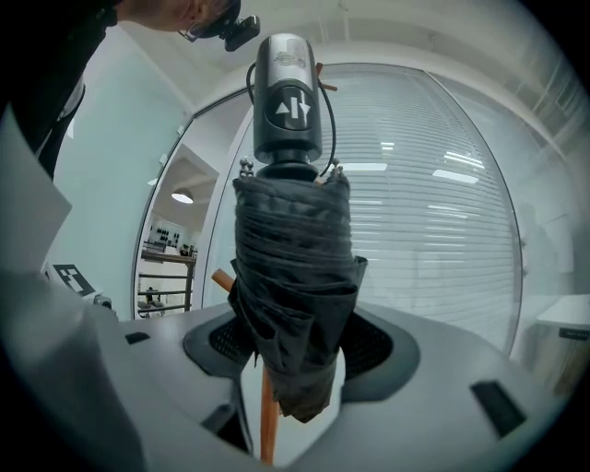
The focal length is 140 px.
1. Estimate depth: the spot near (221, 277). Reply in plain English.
I'd estimate 16.5 cm.
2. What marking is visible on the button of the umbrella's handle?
The button bears white arrow-like symbols, with a vertical bar between them.
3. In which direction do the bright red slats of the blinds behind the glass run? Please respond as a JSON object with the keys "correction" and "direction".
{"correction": "The slats are not bright red; they are whitish grey.", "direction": "horizontal"}
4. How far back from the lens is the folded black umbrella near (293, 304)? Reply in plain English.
6.3 cm or so.
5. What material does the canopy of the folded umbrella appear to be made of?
It appears to be made of a thin woven fabric.
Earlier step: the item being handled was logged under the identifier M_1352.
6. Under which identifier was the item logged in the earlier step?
M_1352
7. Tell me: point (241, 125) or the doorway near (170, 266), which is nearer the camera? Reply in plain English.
Point (241, 125), by the look of it.
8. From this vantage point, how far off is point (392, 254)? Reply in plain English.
It's about 28.3 cm away.
